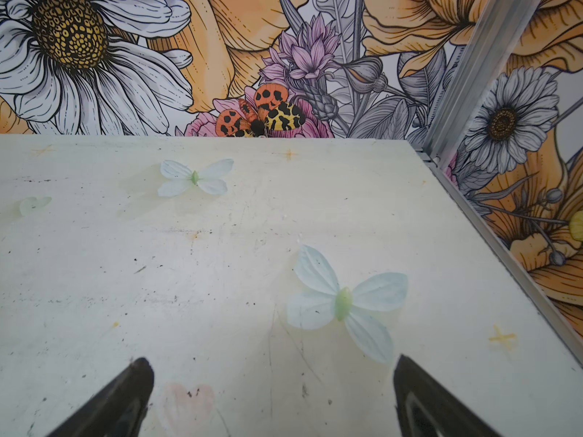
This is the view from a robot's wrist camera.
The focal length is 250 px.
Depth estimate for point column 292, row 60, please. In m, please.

Approximately 0.366m.

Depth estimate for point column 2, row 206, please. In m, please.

Approximately 0.261m.

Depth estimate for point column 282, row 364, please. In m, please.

Approximately 0.174m.

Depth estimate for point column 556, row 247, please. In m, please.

Approximately 0.286m.

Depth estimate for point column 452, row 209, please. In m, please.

Approximately 0.311m.

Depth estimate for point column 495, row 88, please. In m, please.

Approximately 0.362m.

